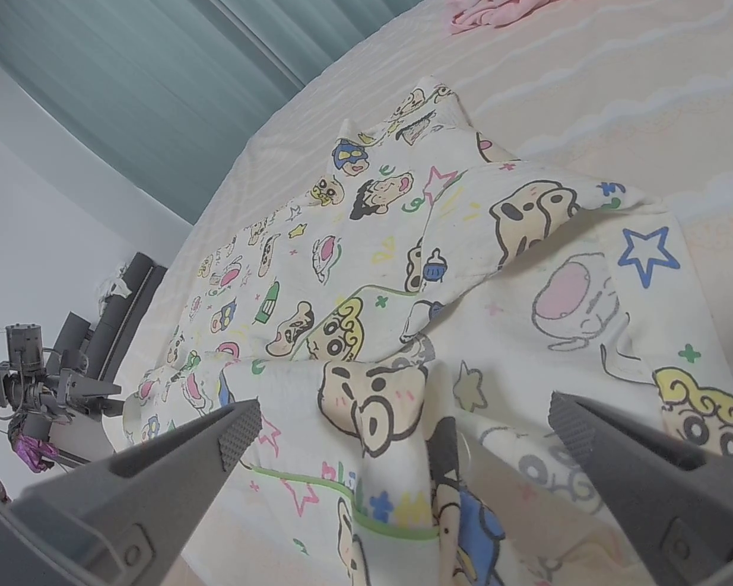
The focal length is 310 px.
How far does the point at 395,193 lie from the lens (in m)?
0.23

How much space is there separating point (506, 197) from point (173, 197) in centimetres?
268.4

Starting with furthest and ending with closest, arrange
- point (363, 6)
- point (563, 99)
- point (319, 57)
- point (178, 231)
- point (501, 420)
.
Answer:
point (178, 231)
point (319, 57)
point (363, 6)
point (563, 99)
point (501, 420)

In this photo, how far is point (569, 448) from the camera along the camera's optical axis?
0.07 meters

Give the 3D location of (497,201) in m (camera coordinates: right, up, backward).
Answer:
(0.060, 0.041, -0.128)

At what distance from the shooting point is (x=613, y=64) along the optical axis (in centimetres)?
13.5

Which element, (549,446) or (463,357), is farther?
(463,357)

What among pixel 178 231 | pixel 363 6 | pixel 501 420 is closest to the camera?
pixel 501 420

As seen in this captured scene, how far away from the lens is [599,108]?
0.13 meters

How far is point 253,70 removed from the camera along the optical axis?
1.29 metres

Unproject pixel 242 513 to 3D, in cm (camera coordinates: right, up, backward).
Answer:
(-7.9, -13.9, -16.8)

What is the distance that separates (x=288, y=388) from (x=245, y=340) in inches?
7.32

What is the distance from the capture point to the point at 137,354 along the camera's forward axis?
704 millimetres

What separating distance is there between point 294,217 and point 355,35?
1321mm

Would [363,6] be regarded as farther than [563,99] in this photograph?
Yes

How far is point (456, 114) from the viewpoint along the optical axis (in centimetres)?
21.0

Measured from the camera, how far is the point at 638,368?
0.08 metres

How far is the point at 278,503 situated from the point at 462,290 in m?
0.14

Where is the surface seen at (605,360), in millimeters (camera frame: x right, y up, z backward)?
(85, -27, -92)

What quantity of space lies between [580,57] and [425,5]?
0.83 meters

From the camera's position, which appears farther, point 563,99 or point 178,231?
point 178,231

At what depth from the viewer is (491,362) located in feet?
0.39

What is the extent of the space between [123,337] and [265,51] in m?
2.04
